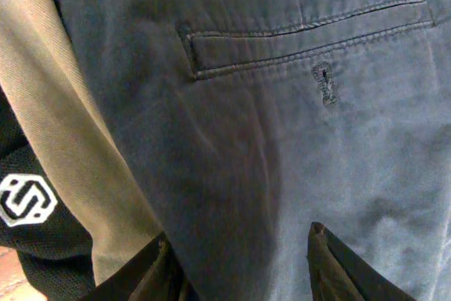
Would denying that the welt pocket at (x=307, y=39) is to the left of the white logo at (x=20, y=201) be a mistake?
no
Reading the photo as a north-up map, which of the buttonhole at (x=325, y=84) or the white logo at (x=20, y=201) would you reach first when walking in from its southern edge?
the white logo
To set a cup down right next to the beige garment at (x=20, y=92), which side of the image should it go on, right or left?
left
Should a planner that only sees the left half of the picture be able to grasp the welt pocket at (x=307, y=39)?
no
If a box is put right beside the white logo at (x=20, y=201) on its left-hand side in the picture, is it horizontally closer to the buttonhole at (x=325, y=84) than the white logo at (x=20, y=201) is?
no
Would nudging the camera rightward bring the beige garment at (x=20, y=92) closer to the middle of the view?
no
